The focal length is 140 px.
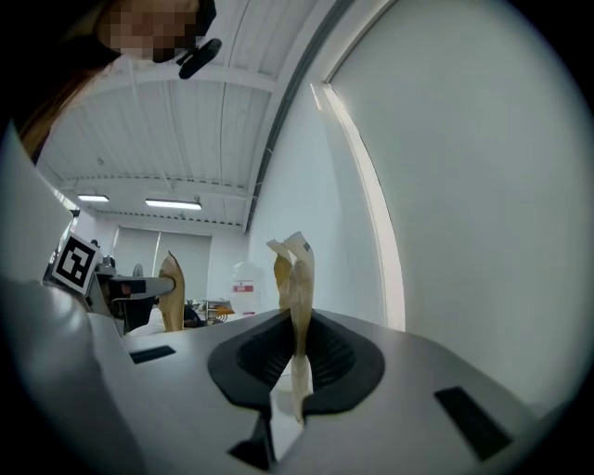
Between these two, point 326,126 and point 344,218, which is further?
point 326,126

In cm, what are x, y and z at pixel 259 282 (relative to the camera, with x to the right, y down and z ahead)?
(-39.6, 42.9, 134.6)

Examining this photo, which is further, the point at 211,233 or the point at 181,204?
the point at 211,233

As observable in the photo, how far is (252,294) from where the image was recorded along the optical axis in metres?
1.283

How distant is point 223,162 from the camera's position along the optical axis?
2122 millimetres

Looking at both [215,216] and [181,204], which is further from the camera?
[215,216]

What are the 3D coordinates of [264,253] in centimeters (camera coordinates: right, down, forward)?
(-36.0, 14.8, 145.7)

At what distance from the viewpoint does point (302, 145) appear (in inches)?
31.43

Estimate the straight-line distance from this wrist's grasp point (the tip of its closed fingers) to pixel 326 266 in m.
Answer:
0.385

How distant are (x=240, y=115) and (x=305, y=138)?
55.66 inches

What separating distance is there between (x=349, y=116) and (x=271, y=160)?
150.7 centimetres

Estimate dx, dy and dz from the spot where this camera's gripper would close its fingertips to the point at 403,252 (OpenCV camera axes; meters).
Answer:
(0.272, -0.020, 0.201)

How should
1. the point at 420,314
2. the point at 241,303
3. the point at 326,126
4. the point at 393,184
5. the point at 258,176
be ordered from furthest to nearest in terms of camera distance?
the point at 258,176 → the point at 241,303 → the point at 326,126 → the point at 393,184 → the point at 420,314

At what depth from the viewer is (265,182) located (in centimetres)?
203.5

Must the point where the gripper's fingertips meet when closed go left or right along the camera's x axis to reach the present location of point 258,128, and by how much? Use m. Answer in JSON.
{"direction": "left", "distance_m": 0.552}

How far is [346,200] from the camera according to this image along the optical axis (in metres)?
0.407

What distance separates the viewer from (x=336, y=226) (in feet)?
1.468

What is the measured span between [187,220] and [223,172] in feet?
10.656

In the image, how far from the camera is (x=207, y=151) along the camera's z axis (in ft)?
6.047

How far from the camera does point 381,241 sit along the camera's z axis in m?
0.344

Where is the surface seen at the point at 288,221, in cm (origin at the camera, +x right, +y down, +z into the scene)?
(-6.8, -11.7, 87.9)

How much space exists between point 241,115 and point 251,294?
2.163 m

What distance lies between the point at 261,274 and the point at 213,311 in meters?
3.869

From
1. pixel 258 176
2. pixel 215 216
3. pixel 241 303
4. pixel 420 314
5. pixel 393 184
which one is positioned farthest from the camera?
pixel 215 216

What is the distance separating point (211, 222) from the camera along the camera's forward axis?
454.2 centimetres

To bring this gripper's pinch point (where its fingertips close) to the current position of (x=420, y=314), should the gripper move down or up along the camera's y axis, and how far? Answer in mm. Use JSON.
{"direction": "down", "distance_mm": 119}

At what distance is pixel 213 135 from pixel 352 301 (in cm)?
253.3
